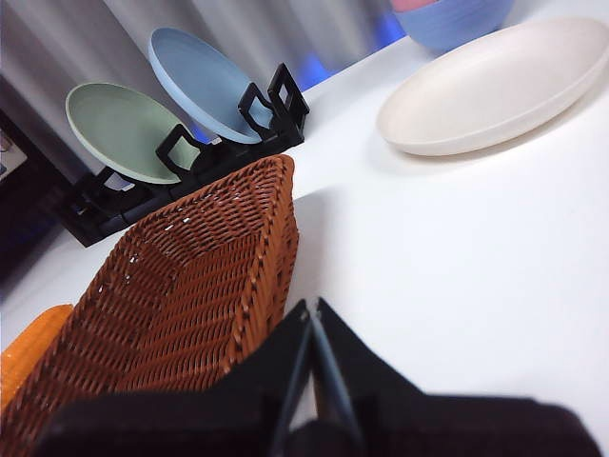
1. Where in the image can you see a cream plate?
column 495, row 84
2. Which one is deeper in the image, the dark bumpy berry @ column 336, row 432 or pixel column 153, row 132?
I can't tell, because I don't see any dark bumpy berry.
